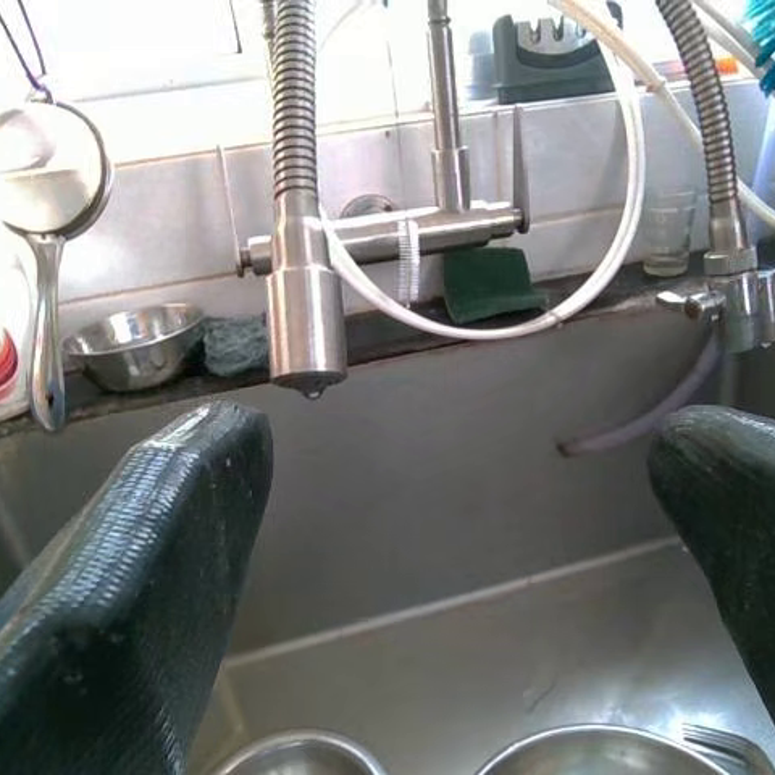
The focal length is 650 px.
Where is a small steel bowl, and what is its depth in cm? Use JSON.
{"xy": [134, 351], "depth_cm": 37.0}
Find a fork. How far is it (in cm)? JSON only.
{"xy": [730, 746], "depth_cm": 37.3}
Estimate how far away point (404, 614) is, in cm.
48.3
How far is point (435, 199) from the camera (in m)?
0.412
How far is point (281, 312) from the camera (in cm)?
18.7
